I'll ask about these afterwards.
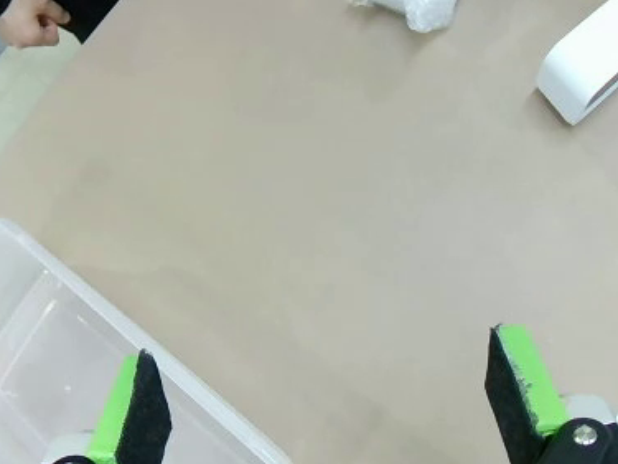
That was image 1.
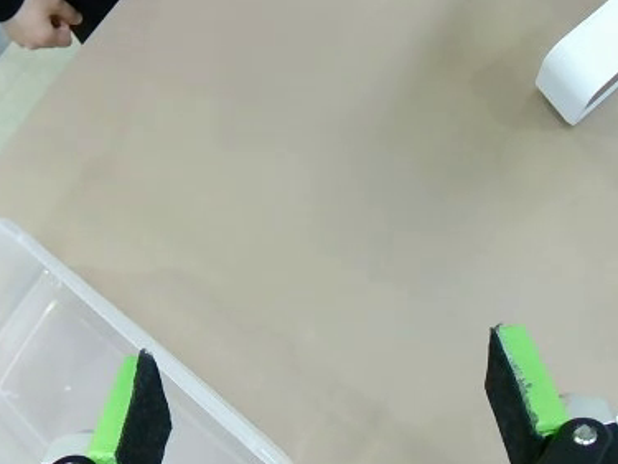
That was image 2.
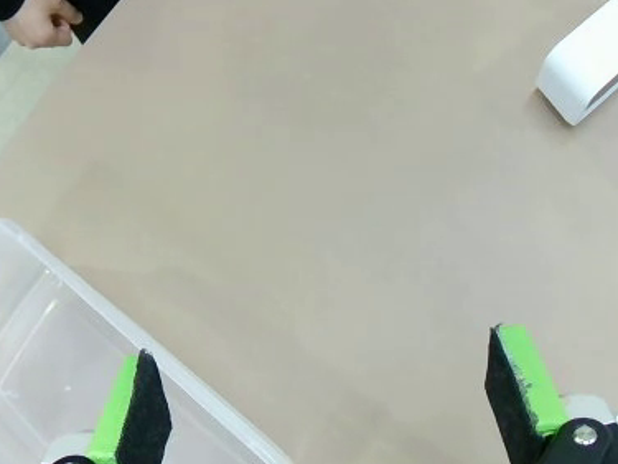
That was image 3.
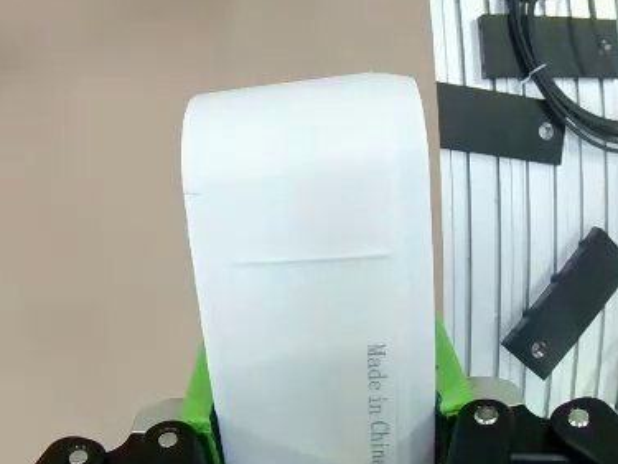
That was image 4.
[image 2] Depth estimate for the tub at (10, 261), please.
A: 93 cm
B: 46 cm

B

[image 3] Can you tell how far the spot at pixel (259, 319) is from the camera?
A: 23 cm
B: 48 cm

B

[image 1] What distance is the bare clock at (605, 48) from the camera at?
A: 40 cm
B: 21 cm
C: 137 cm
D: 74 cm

A

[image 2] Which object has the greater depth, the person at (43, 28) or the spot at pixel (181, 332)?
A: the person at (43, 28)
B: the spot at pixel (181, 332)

A

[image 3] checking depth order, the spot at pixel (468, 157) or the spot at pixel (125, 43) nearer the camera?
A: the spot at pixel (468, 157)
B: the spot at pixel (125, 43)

A

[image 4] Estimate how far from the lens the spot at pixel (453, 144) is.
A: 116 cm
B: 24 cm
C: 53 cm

C

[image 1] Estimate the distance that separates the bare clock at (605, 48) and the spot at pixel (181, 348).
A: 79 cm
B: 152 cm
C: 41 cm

C

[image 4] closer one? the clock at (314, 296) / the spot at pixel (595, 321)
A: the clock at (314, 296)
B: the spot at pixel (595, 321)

A

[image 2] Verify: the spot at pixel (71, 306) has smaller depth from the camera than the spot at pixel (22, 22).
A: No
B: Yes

B

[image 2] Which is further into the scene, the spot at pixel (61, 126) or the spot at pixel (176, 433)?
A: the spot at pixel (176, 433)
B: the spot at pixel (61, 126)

B

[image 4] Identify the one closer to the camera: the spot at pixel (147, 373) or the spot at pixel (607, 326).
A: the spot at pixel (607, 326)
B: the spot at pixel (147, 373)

B

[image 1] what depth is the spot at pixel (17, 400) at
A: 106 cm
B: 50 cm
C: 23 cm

B

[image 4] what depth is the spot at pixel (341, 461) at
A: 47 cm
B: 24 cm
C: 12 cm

C

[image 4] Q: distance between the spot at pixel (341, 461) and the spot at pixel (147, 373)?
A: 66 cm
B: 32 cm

B

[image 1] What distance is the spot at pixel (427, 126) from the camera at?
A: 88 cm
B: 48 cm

B

